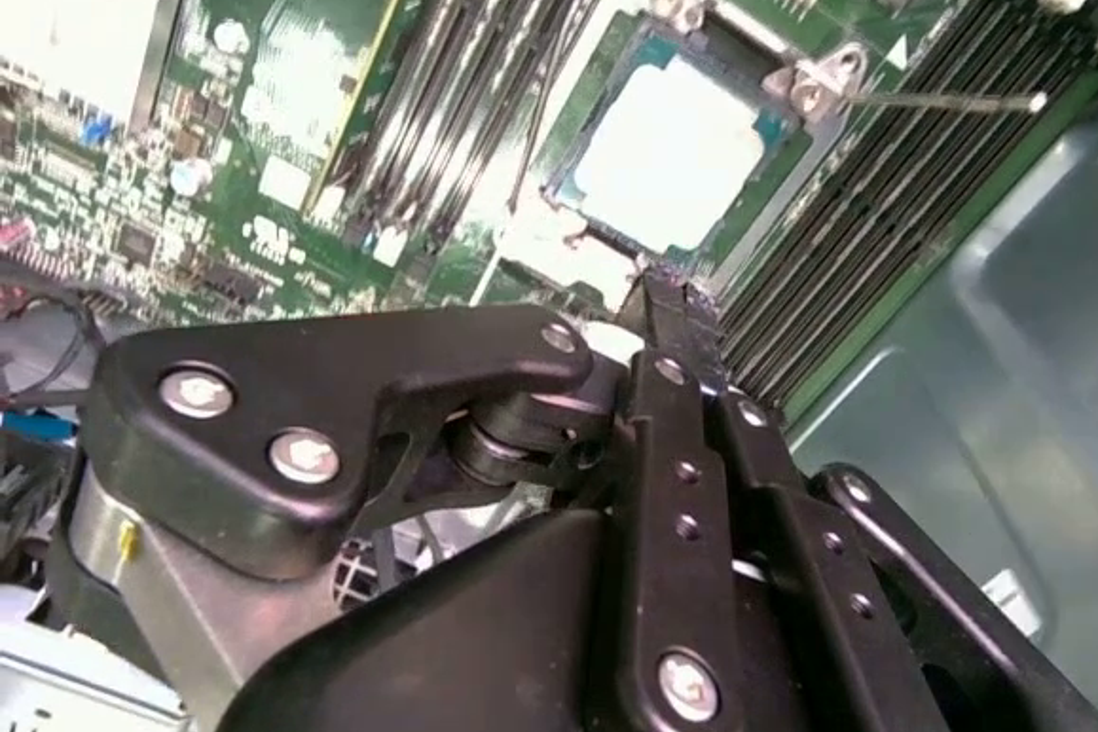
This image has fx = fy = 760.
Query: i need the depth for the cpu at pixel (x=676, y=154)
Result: Maybe 21.0 cm.
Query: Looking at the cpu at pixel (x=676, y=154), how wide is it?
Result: Roughly 4.3 cm.
